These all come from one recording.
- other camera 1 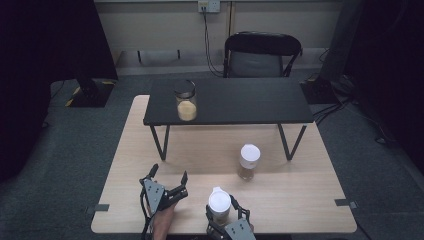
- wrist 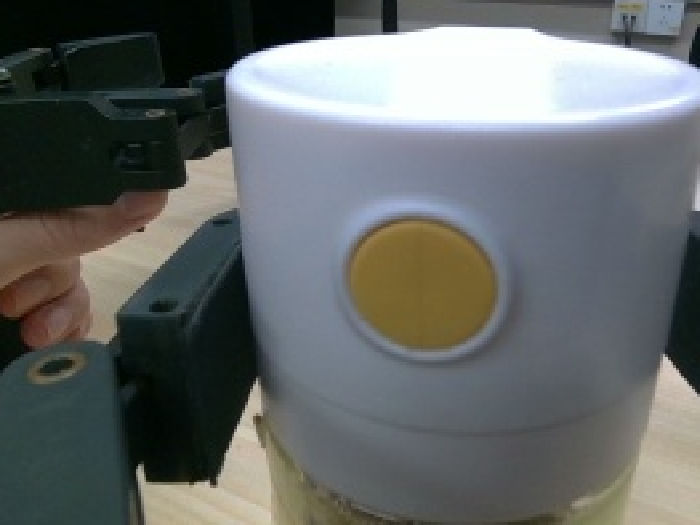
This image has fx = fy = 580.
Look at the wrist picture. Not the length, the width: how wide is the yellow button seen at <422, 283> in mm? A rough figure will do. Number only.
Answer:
15
